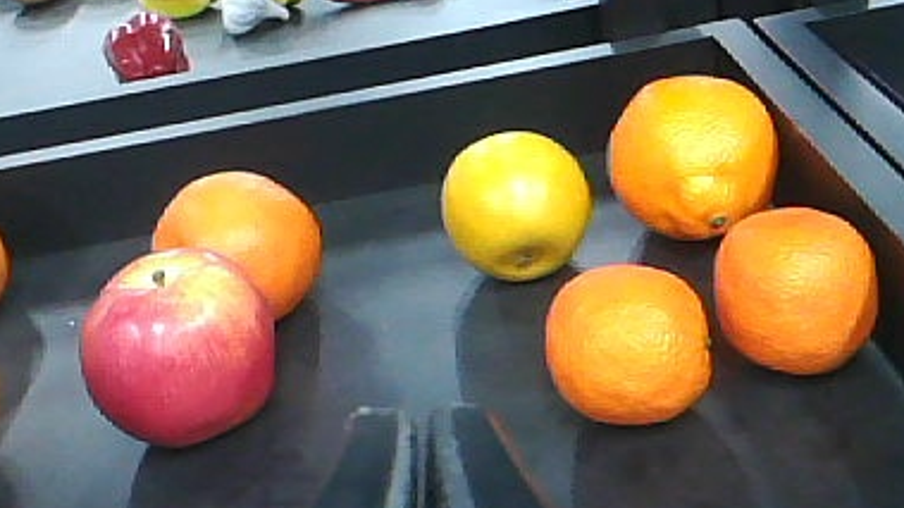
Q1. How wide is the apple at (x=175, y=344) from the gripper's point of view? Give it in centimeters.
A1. 9.1 cm

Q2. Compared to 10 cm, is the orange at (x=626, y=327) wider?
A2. no

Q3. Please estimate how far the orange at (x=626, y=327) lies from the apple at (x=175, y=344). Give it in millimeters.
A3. 210 mm

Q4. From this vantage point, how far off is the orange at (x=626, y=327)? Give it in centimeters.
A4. 51.5 cm

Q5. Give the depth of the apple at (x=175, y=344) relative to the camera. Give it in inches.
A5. 21.8 in

